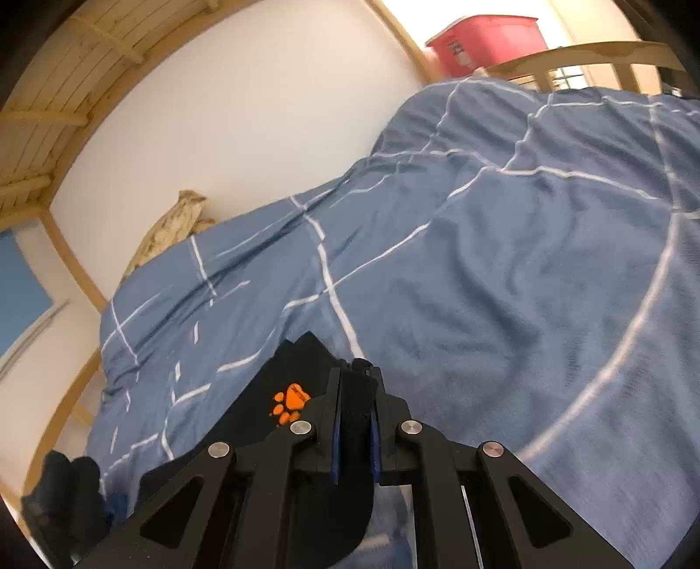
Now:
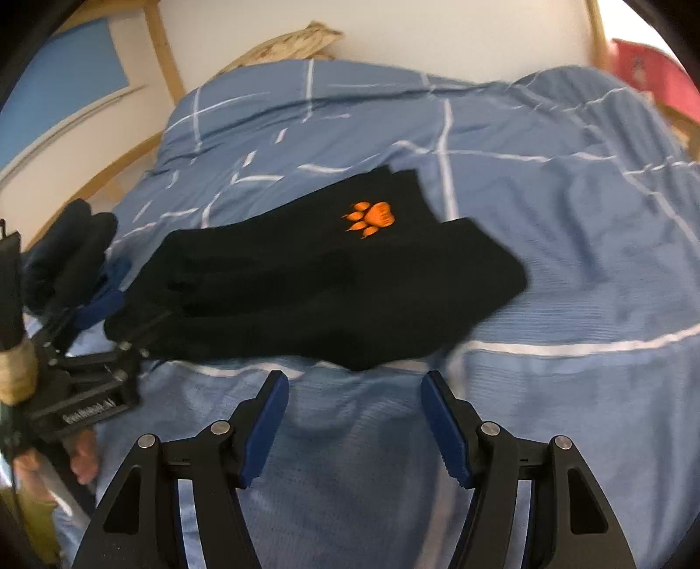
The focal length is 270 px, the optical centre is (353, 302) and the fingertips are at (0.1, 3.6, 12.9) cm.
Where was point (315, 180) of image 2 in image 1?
[237, 380]
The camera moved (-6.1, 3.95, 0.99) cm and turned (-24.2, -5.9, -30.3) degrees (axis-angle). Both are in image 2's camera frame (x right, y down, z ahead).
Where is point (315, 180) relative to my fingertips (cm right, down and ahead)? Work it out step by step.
In image 1: (237, 380)
Lens distortion: too large to triangulate
Estimated depth: about 30.9 cm
Right of the camera: about -4.7 cm
Down from the camera: about -15.0 cm
Offset = (right, down, depth) - fingertips = (-4.7, -15.0, 30.9) - (0.1, 3.6, 12.9) = (-4.8, -18.6, 18.0) cm
Between the fingers? no
